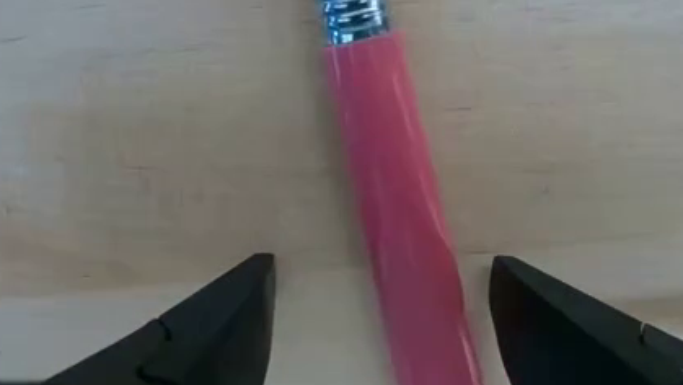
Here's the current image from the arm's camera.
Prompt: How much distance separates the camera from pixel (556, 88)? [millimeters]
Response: about 97 millimeters

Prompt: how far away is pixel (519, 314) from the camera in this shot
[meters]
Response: about 0.091 meters

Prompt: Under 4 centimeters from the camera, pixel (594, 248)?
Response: no

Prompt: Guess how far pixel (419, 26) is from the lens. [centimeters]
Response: about 9.2 centimeters

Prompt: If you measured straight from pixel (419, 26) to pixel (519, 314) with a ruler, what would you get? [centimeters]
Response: about 5.3 centimeters

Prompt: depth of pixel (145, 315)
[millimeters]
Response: about 114 millimeters

